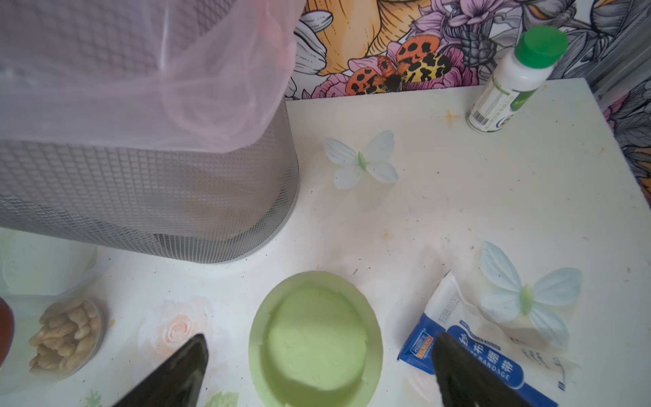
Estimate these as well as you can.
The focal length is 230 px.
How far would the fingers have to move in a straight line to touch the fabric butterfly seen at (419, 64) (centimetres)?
About 38.1 centimetres.

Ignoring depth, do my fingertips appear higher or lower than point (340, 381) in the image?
The fingertips are higher in the image.

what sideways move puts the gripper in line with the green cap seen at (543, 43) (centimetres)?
Close to 22.3 centimetres to the right.

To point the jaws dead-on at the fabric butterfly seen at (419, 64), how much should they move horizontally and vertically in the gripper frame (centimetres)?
It's 14.4 centimetres to the right and 12.1 centimetres up in the gripper's frame.

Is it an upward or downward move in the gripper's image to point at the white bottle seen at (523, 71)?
Up from the camera's view.

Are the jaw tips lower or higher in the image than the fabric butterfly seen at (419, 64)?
In the image, the jaw tips appear lower than the fabric butterfly seen at (419, 64).

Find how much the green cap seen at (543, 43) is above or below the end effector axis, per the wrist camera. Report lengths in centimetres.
Jog 12.8 centimetres up.

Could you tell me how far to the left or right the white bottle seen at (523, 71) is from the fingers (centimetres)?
About 21.6 centimetres to the right.

